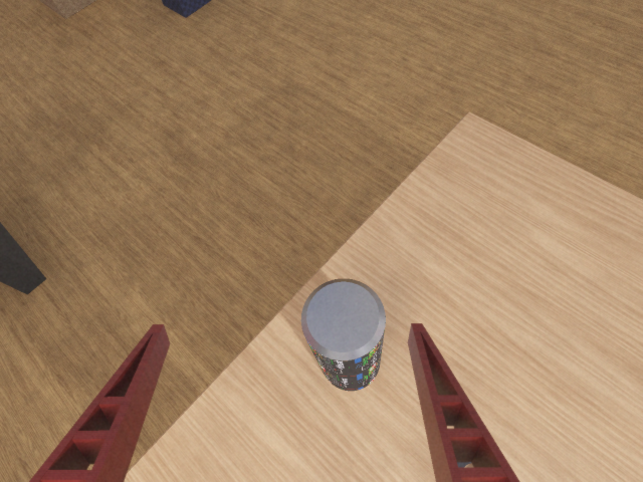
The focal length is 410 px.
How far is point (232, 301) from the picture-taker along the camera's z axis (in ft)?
4.566

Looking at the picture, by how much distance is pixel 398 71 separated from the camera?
1826 mm

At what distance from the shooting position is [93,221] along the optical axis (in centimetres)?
160.6

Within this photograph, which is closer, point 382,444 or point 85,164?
point 382,444

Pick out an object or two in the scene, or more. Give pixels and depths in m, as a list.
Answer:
- can (345, 331): 0.250 m

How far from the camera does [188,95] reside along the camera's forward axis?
188.6cm

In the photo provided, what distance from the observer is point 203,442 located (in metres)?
0.353

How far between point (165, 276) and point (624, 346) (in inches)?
54.12

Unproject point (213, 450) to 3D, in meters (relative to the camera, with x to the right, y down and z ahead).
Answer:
(-0.092, 0.177, 0.349)

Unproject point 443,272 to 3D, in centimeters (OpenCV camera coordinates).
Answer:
(11.9, 3.1, 40.3)

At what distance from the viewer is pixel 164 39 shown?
2098 mm

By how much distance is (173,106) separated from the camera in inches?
73.30

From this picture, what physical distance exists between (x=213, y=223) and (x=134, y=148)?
0.563 m

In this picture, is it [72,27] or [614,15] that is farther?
[72,27]

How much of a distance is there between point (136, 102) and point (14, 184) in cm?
61.4

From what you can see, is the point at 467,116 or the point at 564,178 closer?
the point at 564,178

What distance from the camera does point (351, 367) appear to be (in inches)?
10.39

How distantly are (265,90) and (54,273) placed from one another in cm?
113.0
